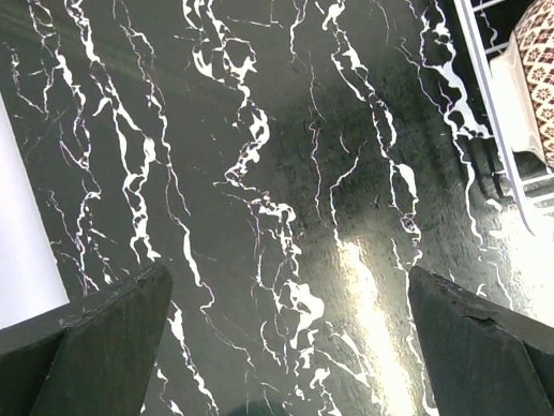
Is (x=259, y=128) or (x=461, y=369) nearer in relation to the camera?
(x=461, y=369)

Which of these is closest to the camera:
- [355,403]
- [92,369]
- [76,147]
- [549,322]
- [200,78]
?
[92,369]

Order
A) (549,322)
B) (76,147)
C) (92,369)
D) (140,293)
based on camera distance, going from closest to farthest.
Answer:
(92,369), (140,293), (549,322), (76,147)

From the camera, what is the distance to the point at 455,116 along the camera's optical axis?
0.987ft

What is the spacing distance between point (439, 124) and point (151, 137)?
0.244 metres

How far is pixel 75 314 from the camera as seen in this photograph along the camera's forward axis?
0.309 feet

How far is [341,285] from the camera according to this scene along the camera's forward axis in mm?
335

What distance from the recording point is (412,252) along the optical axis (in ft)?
1.039

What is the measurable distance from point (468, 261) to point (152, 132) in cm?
28.5

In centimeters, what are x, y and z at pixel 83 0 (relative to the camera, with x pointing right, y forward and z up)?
(-17.7, 39.1, 18.9)

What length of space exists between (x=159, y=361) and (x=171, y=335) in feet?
0.103

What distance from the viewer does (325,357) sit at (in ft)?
1.128

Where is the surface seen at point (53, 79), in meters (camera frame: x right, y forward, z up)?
(-0.213, 0.407, 0.122)

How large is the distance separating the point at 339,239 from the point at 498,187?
0.407 ft

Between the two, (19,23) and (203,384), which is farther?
(19,23)

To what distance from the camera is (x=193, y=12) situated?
1.176ft

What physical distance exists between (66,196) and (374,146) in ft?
0.969

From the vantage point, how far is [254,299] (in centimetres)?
36.0

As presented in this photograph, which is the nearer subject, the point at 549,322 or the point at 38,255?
the point at 549,322

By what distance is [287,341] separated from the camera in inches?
13.89

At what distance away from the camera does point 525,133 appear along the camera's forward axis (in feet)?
0.702

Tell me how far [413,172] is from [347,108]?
0.070 m

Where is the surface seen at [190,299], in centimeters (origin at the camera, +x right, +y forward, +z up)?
(-7.8, 37.9, -8.3)
